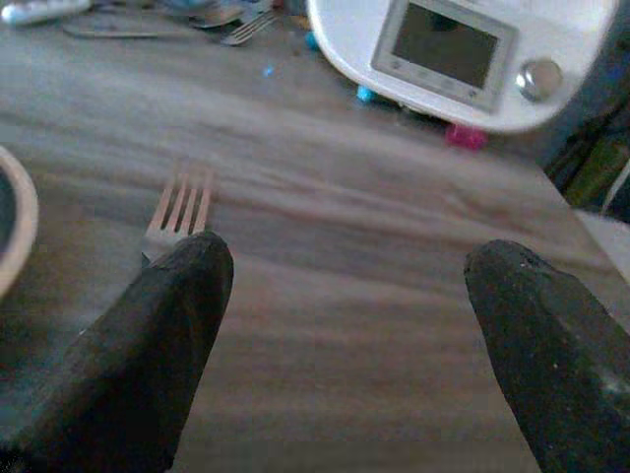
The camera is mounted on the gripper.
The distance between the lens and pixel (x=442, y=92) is 35.1 cm.
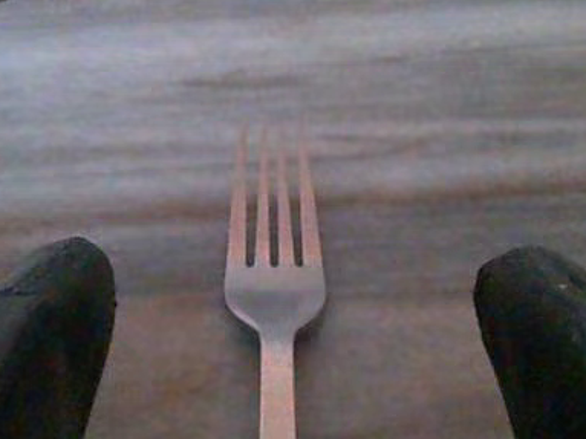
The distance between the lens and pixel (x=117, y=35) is 24.8 cm.
